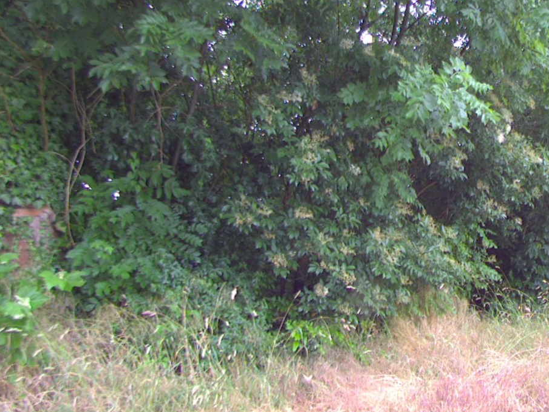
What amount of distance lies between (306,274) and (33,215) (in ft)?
7.35

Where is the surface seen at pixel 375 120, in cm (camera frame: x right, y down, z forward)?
(75, -61, 442)

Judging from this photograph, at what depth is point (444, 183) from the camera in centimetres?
609

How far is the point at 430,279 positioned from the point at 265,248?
163 cm

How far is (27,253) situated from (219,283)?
4.40 feet

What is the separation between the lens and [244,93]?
5575mm

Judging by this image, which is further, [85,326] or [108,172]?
[108,172]

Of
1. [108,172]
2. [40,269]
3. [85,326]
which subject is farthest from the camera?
[108,172]

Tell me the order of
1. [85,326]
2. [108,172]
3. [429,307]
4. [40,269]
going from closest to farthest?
[40,269], [85,326], [108,172], [429,307]

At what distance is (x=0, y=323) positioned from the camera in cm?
362

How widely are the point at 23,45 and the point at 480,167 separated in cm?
432

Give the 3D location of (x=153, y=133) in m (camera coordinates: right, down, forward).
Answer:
(-0.83, -0.49, 4.50)

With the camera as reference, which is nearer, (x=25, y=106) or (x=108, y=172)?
(x=25, y=106)

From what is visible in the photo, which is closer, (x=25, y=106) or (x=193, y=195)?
(x=25, y=106)

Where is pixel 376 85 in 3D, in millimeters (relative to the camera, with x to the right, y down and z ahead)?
(758, -854, 4419)

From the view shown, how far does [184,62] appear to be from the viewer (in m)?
3.89

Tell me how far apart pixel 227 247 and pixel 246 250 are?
0.22 metres

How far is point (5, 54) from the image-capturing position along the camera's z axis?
430 cm

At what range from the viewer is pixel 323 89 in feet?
15.7

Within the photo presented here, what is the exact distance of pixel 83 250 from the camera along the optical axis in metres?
4.41

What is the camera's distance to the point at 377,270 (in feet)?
14.8

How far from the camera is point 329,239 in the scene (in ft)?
15.4

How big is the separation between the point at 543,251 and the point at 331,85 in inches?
157
